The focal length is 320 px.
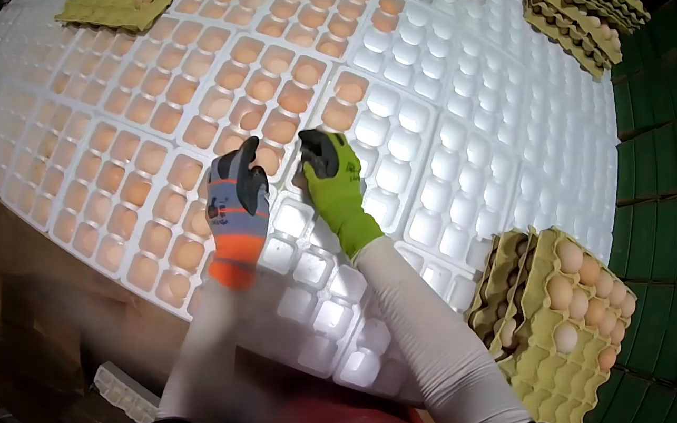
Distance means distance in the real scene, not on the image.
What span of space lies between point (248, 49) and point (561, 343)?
689mm

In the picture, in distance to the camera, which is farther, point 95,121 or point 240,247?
point 95,121

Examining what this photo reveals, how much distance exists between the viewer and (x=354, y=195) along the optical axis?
404mm

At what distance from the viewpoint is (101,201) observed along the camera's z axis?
44.3 cm

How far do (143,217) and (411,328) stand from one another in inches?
16.23

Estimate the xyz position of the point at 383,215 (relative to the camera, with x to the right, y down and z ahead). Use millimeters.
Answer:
(69, 6, 499)

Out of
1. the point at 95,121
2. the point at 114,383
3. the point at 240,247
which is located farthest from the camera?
the point at 114,383

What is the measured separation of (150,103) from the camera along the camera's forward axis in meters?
0.467

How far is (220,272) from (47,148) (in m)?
0.440

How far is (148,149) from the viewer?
47.6 centimetres

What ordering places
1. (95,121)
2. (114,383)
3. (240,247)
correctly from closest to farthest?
(240,247), (95,121), (114,383)

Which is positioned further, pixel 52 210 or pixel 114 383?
pixel 114 383

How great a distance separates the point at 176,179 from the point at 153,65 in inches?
8.64

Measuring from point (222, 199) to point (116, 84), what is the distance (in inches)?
13.93

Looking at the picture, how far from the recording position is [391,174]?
513 mm

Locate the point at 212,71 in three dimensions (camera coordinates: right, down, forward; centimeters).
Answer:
(-20.4, -23.9, 47.8)

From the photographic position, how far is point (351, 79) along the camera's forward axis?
55.0 centimetres

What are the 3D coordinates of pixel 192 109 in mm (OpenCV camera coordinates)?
(-231, -170, 467)

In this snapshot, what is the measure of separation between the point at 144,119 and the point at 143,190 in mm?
126

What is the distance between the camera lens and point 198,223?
476 mm

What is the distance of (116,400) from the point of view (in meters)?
0.758

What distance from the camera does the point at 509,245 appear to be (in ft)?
1.478

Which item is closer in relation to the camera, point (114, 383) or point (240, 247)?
point (240, 247)
